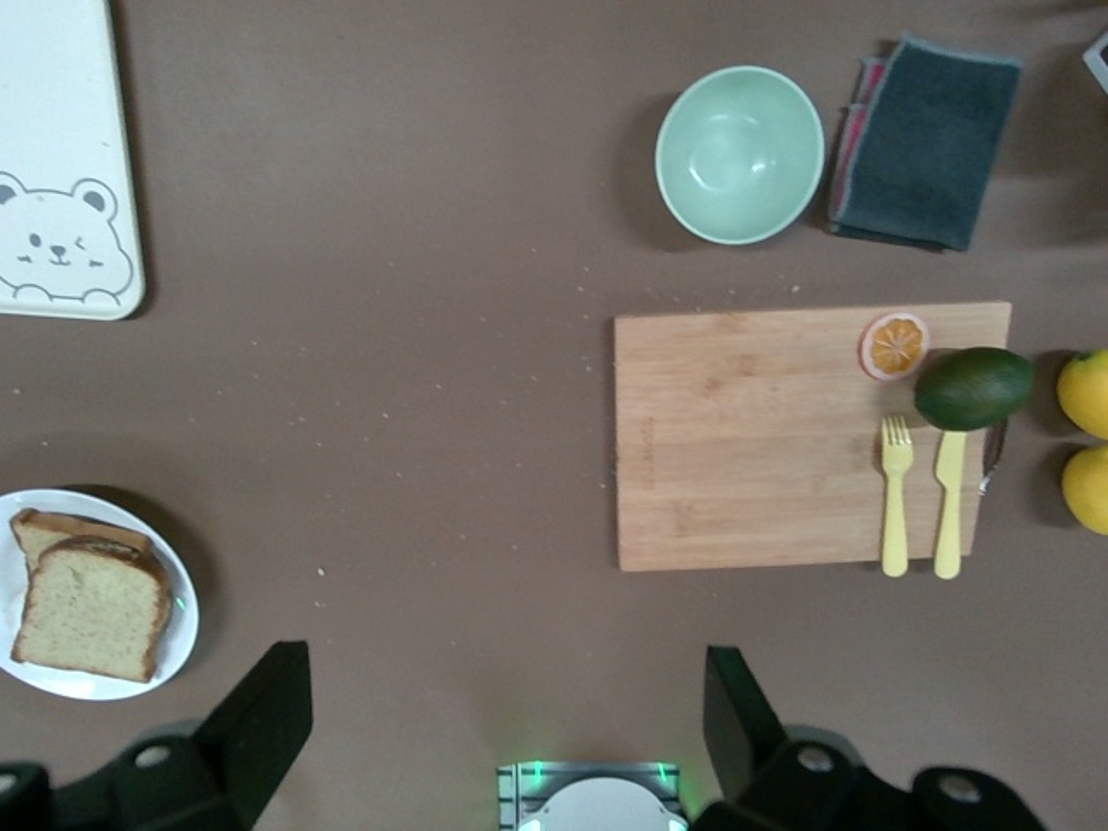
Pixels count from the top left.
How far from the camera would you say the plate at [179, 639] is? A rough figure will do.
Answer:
633 mm
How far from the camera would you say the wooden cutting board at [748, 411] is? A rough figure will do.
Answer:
575 mm
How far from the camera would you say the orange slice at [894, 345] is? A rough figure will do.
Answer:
553 mm
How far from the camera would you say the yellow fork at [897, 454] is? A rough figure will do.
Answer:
574 mm
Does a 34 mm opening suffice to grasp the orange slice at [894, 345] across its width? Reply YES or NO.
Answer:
NO
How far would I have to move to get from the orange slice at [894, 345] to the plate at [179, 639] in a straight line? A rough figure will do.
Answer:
700 mm
